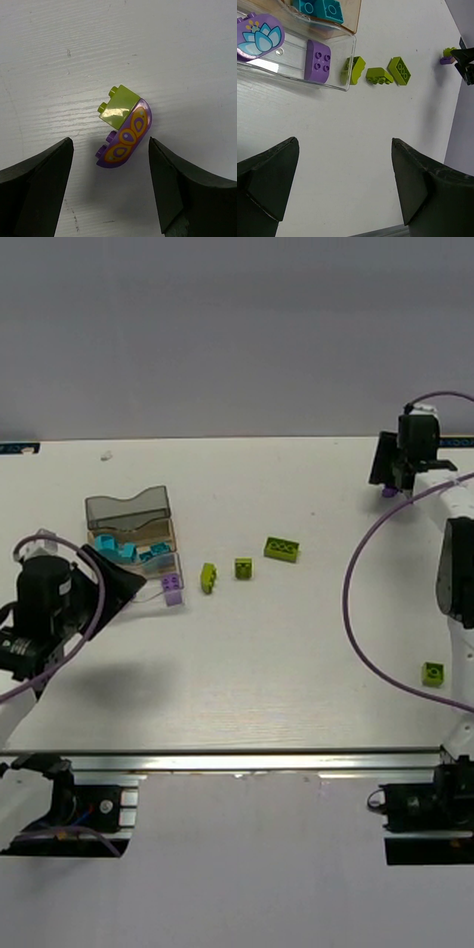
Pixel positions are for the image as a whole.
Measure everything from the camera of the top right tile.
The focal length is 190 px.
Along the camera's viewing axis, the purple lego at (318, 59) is 29 cm out.
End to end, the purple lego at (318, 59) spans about 6 cm.
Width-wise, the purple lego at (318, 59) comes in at 4 cm.
